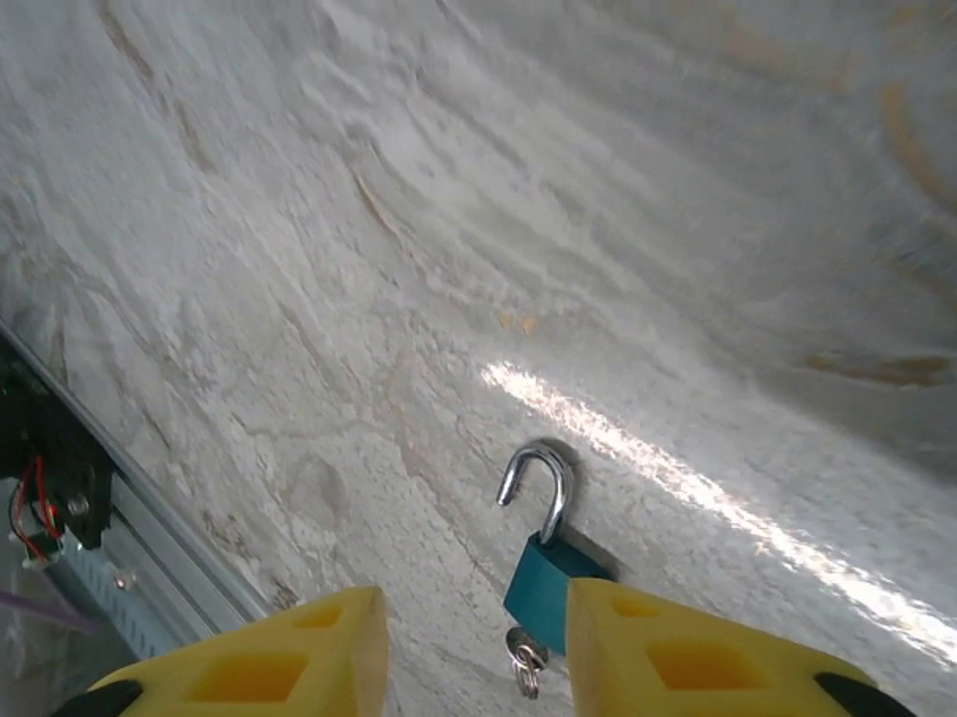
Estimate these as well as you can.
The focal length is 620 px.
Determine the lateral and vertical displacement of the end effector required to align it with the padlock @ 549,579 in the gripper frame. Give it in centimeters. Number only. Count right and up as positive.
[2.0, -4.2]

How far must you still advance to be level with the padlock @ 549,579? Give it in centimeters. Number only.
5.1

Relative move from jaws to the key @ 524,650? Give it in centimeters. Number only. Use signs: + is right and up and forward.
[1.5, -7.6, 5.8]

